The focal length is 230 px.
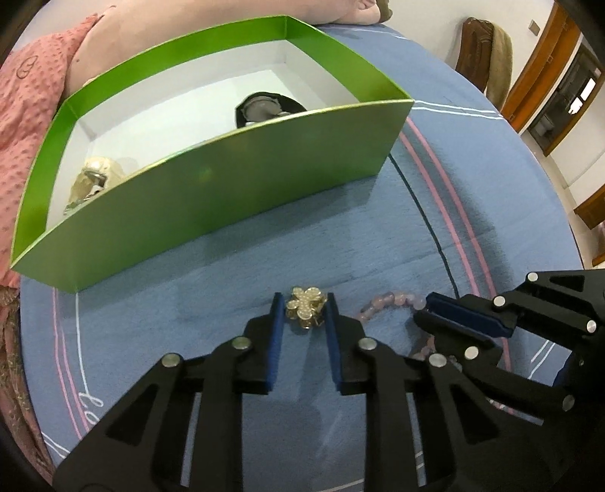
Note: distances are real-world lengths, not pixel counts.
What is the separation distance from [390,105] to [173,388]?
15.3 cm

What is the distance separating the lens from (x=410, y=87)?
0.785ft

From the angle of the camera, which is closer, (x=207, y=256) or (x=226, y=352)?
(x=226, y=352)

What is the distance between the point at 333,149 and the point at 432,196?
0.103 m

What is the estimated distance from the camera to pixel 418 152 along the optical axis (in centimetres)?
17.3

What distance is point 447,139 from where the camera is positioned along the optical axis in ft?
0.660

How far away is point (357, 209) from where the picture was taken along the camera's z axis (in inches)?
6.25

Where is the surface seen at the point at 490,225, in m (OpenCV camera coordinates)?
(0.169, -0.014, 0.158)

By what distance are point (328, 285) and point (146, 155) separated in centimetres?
19.4

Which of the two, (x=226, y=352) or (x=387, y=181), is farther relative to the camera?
(x=387, y=181)

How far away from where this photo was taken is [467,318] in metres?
0.098

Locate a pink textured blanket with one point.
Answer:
[27, 98]

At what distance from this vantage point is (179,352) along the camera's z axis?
115mm

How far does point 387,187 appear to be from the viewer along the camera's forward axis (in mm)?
169

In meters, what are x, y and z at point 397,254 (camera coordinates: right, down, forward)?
(0.064, 0.009, 0.148)

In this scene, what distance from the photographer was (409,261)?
146mm

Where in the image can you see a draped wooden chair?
[484, 49]

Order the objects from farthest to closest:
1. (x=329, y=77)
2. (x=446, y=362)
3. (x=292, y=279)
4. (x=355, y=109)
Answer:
(x=329, y=77), (x=292, y=279), (x=355, y=109), (x=446, y=362)

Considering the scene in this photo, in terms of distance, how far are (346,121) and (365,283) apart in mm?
94
